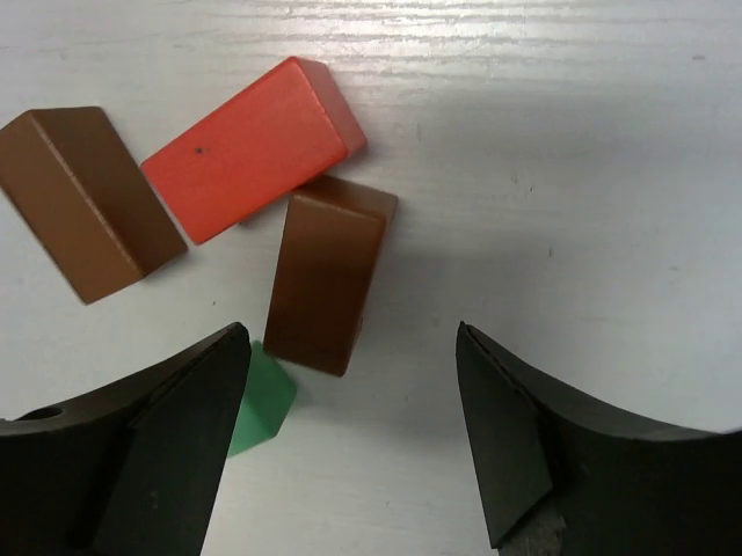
what's the x/y/z offset of the brown bar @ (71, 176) from the fingertips in cm? camera axes: x right, y down, z forward -8.6, -5.0, -1.1
